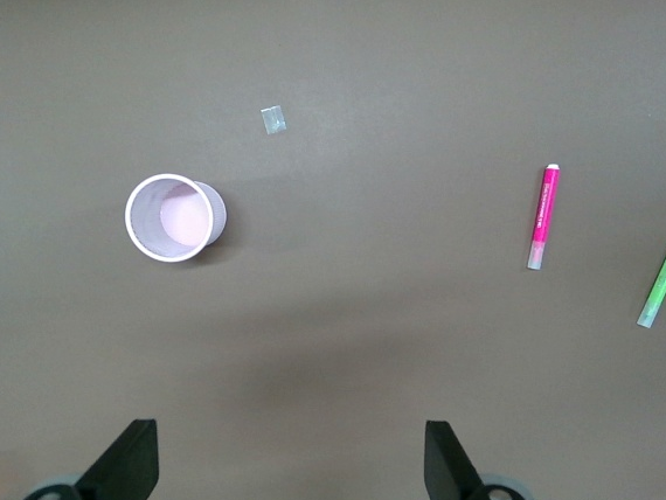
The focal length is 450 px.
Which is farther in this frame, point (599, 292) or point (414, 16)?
point (599, 292)

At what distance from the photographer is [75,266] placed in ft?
1.812

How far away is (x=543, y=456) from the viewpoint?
24.14 inches

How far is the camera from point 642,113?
1.847 ft

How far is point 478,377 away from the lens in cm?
59.5

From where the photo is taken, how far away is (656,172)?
22.54 inches

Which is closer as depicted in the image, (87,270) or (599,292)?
(87,270)

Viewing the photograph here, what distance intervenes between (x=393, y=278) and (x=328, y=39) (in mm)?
297

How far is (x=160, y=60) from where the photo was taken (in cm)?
52.8

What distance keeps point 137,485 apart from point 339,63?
19.86 inches

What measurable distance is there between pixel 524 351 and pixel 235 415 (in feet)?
1.271

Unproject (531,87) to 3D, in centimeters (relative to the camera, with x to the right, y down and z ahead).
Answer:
(23.8, -19.6, 55.3)

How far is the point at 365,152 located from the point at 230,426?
394 mm

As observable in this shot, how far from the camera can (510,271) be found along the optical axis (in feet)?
1.902

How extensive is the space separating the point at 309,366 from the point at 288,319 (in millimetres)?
68

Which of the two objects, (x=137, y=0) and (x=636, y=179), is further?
(x=636, y=179)

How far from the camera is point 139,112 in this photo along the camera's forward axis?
53.4cm

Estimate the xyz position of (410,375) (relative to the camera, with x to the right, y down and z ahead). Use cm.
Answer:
(10.1, 16.4, 59.1)

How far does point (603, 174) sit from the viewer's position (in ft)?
1.870

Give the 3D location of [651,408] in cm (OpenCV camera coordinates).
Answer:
(42.9, 21.4, 61.2)

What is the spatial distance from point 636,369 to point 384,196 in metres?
0.409
